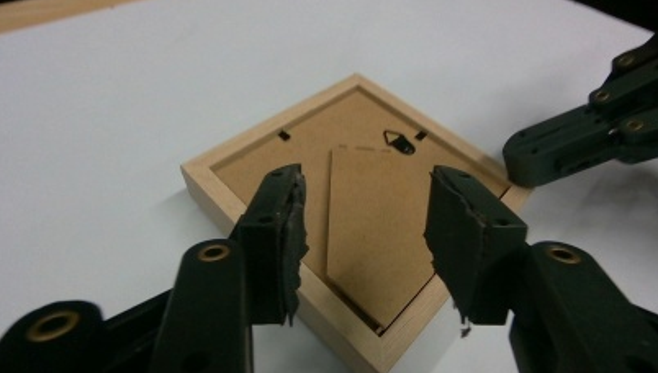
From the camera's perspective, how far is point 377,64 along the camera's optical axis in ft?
0.929

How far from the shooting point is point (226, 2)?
0.329 meters

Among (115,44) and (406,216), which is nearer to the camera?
(406,216)

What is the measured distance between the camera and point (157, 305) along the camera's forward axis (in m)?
0.068

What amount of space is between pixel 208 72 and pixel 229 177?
12.8 cm

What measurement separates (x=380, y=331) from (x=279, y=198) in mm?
71

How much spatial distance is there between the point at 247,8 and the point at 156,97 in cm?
14.2

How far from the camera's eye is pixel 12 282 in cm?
15.3

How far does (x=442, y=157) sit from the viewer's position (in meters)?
0.186

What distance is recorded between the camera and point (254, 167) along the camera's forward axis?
171mm

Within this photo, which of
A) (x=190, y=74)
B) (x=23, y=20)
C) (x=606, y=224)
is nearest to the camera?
(x=606, y=224)

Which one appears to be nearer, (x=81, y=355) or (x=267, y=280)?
(x=81, y=355)

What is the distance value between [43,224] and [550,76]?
1.205 feet

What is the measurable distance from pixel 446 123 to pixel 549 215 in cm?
8.7

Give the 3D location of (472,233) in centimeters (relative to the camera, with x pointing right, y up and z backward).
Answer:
(3.1, -1.0, -7.7)

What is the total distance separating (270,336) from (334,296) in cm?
3.9

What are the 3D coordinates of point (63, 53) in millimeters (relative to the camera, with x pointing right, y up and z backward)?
(-193, 97, -258)

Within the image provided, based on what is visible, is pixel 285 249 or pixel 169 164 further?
pixel 169 164

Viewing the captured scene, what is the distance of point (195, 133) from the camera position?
0.218m

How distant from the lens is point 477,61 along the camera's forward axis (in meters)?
0.301

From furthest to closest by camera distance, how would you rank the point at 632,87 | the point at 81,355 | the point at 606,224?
the point at 606,224 → the point at 632,87 → the point at 81,355

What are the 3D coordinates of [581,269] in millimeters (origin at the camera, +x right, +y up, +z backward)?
(46, -15, -64)

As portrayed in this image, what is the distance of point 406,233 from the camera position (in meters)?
0.153
